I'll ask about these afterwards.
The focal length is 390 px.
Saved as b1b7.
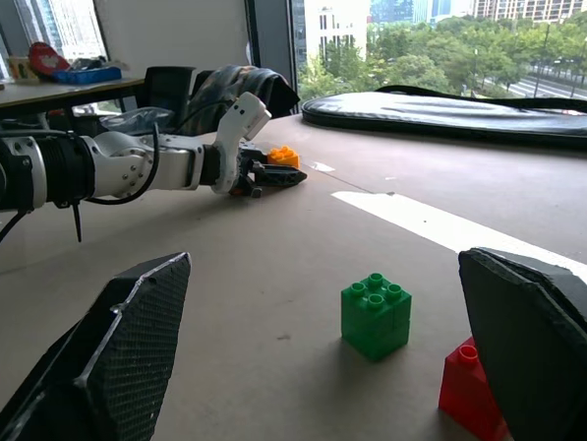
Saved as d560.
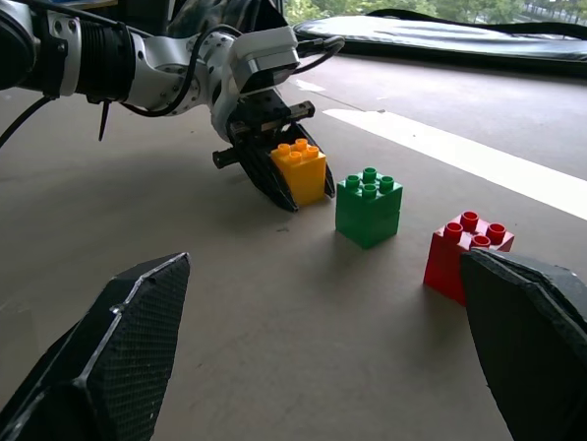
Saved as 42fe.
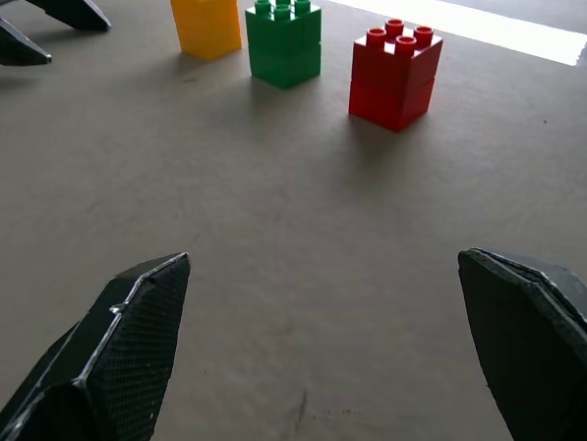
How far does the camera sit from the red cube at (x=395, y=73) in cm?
18.9 cm
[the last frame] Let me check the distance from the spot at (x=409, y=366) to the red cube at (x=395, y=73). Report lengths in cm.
13.7 cm
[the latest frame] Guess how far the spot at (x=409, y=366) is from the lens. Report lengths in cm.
12.2 cm
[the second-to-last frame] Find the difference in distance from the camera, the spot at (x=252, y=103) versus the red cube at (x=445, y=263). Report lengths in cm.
11.2 cm
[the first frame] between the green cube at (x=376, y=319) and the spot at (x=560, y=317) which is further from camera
The green cube at (x=376, y=319)
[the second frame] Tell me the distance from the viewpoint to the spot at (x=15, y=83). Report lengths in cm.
26.8 cm
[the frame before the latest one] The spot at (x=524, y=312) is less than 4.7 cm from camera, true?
No
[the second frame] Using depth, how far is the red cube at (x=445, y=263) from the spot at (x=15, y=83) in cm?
30.9 cm
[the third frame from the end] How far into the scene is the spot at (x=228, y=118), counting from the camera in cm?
47.1 cm
